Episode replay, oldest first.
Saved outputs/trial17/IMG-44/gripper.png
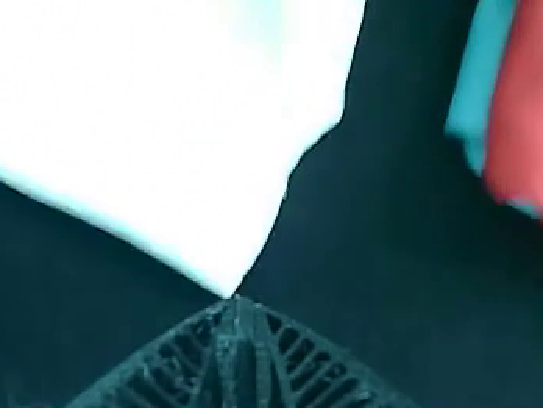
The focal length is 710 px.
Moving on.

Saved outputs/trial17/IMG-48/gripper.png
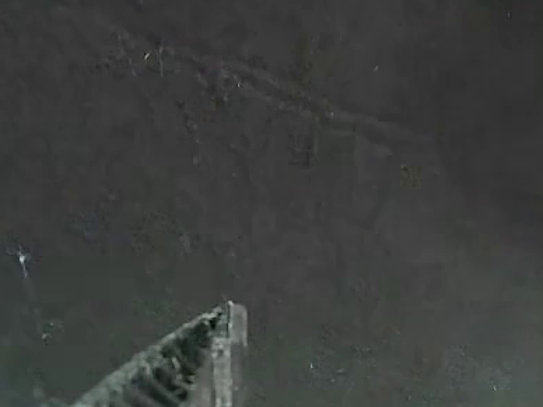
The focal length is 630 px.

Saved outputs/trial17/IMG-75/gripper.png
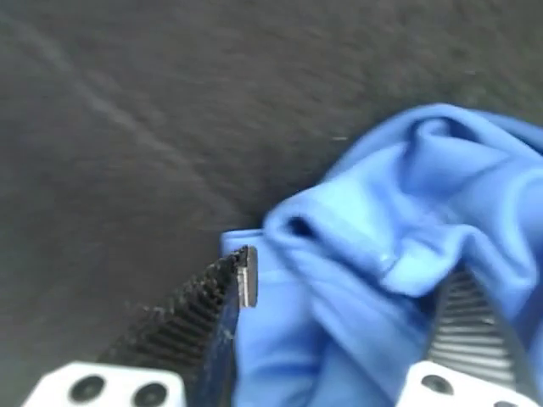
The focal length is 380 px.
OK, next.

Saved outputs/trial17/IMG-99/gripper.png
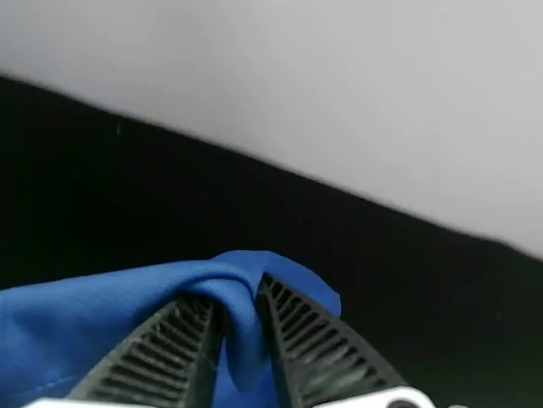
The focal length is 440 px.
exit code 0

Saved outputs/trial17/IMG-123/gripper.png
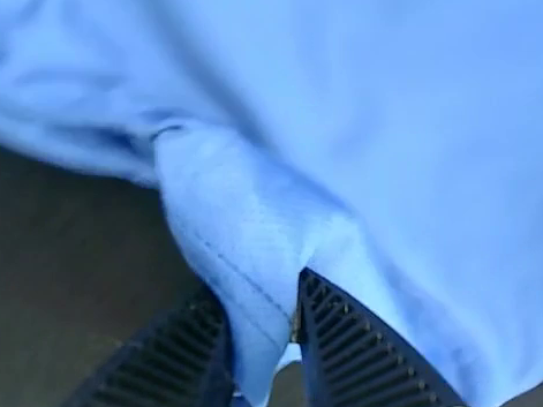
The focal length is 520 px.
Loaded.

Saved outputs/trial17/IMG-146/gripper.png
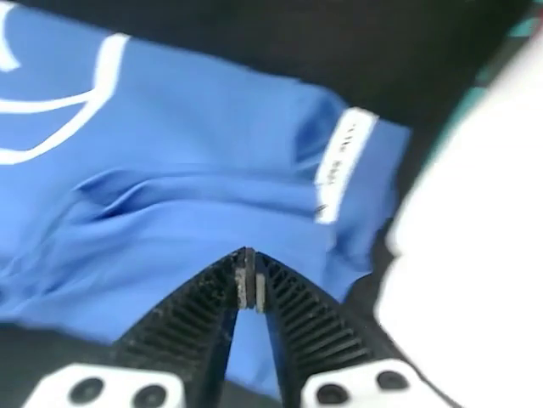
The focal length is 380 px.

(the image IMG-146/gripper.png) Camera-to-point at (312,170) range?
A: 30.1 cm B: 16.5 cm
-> B
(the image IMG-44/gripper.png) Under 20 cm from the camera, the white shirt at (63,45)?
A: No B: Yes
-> A
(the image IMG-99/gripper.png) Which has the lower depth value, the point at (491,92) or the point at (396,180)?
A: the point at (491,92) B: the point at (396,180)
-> A
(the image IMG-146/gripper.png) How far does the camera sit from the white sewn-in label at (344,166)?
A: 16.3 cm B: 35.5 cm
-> A
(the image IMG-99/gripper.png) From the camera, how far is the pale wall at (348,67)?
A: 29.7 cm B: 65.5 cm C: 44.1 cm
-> A
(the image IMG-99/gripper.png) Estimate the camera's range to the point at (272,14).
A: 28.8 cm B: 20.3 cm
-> A
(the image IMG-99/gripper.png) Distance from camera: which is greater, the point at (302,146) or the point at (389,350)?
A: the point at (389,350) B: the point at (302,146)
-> B
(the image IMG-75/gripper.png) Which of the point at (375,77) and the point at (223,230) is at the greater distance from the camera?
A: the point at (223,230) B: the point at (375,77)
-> A
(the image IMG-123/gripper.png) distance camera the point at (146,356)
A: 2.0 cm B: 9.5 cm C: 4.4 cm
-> B
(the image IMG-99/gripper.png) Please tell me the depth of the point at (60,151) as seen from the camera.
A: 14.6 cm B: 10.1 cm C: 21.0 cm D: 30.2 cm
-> D
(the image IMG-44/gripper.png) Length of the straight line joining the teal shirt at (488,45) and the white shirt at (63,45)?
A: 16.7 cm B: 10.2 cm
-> A
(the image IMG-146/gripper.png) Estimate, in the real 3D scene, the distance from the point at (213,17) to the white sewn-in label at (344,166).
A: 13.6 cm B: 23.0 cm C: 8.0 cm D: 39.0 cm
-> C
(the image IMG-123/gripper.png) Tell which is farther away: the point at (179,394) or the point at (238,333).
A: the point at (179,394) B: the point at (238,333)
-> B
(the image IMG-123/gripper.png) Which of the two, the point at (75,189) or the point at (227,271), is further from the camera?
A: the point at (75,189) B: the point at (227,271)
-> A
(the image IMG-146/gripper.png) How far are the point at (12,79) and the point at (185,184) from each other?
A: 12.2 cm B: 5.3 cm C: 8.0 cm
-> C
